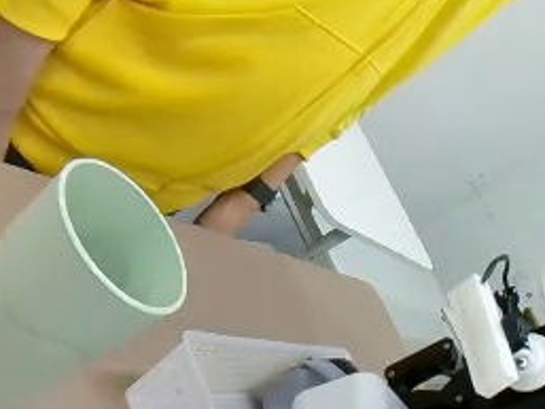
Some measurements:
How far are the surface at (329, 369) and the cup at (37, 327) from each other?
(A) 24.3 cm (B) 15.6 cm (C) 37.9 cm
(C) 37.9 cm
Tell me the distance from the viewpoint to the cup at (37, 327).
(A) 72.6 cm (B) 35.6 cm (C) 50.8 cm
(B) 35.6 cm
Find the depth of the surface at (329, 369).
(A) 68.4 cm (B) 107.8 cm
(A) 68.4 cm
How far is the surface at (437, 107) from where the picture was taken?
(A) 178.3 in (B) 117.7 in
(B) 117.7 in
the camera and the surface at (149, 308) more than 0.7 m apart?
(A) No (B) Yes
(A) No
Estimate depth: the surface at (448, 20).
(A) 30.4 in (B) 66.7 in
(A) 30.4 in
